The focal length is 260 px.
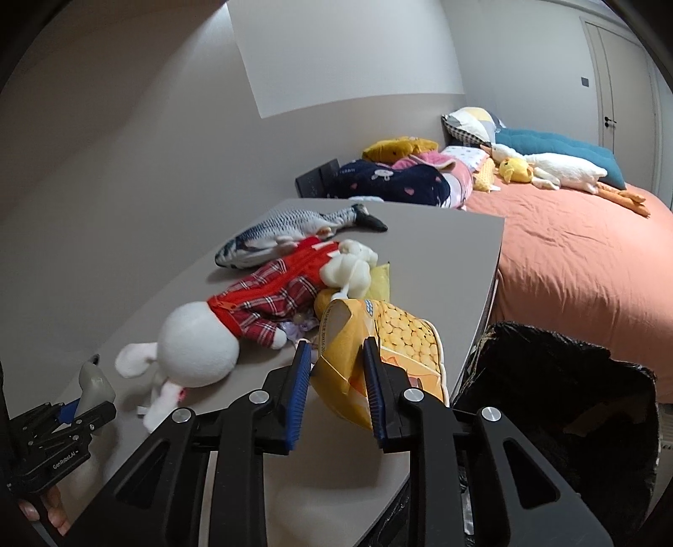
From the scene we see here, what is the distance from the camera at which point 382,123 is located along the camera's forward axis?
85.4 cm

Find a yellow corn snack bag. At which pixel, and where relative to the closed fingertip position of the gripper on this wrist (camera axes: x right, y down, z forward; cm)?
[391, 341], offset (3.0, -0.3, 1.3)

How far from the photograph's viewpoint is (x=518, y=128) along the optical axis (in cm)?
176.4

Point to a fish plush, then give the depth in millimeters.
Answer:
[290, 236], 358 millimeters

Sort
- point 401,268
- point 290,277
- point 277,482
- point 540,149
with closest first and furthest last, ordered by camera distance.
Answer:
point 277,482 < point 290,277 < point 401,268 < point 540,149

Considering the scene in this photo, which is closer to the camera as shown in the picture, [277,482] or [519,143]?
[277,482]

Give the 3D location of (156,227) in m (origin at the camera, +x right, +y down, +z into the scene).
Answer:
(-0.333, -0.103, 0.383)

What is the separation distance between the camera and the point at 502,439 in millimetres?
51

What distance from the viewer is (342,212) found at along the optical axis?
397mm

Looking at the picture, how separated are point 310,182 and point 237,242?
366 millimetres

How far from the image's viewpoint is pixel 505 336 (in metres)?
0.281

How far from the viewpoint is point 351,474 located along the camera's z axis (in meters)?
0.140

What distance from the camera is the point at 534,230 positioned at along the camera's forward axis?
2.383ft

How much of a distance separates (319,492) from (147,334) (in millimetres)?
346

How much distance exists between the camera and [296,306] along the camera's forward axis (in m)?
0.252

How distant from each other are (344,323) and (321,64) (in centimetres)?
78.8

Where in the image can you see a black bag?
(560,387)

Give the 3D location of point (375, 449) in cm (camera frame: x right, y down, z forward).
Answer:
(2.7, 11.6, 15.2)

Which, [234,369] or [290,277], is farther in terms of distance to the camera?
[290,277]

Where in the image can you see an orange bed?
(589,261)

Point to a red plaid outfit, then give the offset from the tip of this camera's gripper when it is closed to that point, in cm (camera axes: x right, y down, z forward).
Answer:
[263,294], offset (-7.7, -2.5, 12.6)

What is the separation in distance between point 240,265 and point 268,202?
0.272m
